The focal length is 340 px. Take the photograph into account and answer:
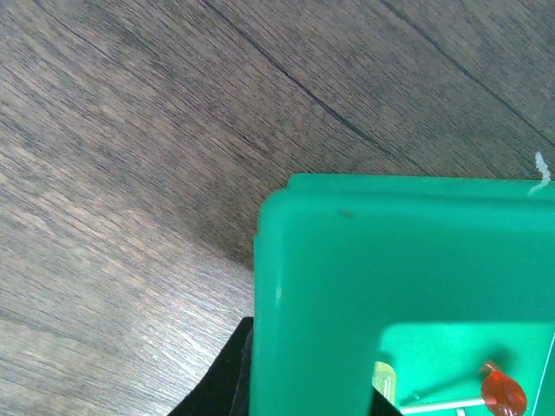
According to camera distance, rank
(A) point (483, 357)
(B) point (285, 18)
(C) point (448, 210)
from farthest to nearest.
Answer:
(A) point (483, 357), (B) point (285, 18), (C) point (448, 210)

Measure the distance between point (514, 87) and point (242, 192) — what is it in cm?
8.9

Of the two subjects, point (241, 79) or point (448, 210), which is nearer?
point (448, 210)

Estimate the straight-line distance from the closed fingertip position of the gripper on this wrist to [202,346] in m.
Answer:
0.04

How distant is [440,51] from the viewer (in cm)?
9.8

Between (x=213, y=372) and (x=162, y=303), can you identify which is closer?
(x=213, y=372)

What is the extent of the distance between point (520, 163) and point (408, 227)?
89 mm

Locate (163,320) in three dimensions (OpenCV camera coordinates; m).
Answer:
(-0.039, 0.036, 0.113)

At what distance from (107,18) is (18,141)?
43 millimetres

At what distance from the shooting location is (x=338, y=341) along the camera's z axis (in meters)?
0.05

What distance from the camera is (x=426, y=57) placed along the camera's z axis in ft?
0.32

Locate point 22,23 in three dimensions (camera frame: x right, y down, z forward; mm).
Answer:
(-67, -49, 88)

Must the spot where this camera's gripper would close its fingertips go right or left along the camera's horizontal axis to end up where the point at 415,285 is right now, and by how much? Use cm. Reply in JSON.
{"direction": "right", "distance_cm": 1.8}

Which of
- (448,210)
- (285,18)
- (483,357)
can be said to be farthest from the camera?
(483,357)

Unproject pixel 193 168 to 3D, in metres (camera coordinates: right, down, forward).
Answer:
(-0.026, -0.013, 0.101)

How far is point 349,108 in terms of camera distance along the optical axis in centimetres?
10.0

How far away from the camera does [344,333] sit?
4.9cm

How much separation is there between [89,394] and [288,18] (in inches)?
5.45

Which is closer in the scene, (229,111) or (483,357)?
(229,111)

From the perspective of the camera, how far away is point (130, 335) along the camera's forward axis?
11.3 cm

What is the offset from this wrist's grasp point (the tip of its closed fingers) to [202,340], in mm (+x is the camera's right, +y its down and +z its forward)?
(-27, 9, 21)

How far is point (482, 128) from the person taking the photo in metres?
0.10

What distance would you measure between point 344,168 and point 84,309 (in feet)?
0.31

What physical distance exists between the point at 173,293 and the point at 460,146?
0.10 metres

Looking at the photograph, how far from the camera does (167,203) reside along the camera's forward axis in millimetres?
103

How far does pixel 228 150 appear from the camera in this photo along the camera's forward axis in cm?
10.0

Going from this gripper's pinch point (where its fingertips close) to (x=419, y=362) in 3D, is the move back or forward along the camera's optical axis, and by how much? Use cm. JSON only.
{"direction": "forward", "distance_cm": 2.2}
